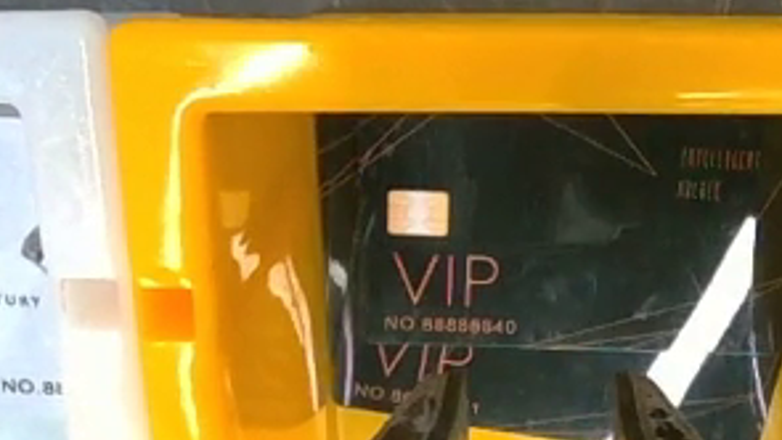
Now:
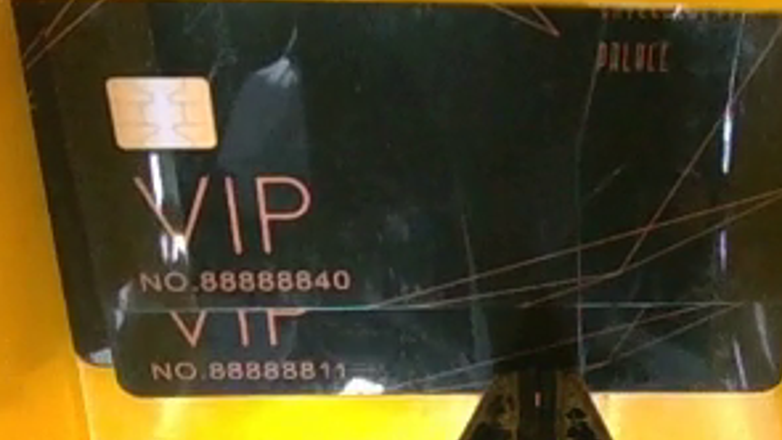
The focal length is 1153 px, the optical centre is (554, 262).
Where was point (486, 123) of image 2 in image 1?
[604, 195]
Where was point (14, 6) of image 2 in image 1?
[320, 130]
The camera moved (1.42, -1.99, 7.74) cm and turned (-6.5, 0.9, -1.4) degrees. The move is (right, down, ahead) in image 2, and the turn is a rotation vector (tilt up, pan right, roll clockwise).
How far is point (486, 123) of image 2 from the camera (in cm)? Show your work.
Same point in image 1: (604, 195)
Lens distortion: small
Without the rotation = (604, 195) rotated by (6.5, -0.9, 1.4) degrees = (590, 63)
Disparity in x = 590 - 486 = 104 px
Pixels from centre = 590 - 554 = 36 px
Depth = (focal length * move right - pixels from centre * move ahead) / disparity = (1153 * 1.42 - 36 * 7.74) / 104 = (1637.26 - 278.64) / 104 = 1358.62 / 104 = 13.1 cm
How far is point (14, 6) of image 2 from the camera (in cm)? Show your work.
Same point in image 1: (320, 130)
Lens distortion: small
Without the rotation = (320, 130) rotated by (6.5, -0.9, 1.4) degrees = (301, -12)
Disparity in x = 301 - 14 = 287 px
Pixels from centre = 301 - 554 = -253 px
Depth = (focal length * move right - pixels from centre * move ahead) / disparity = (1153 * 1.42 - (-253) * 7.74) / 287 = (1637.26 - (-1958.22)) / 287 = 3595.48 / 287 = 12.5 cm
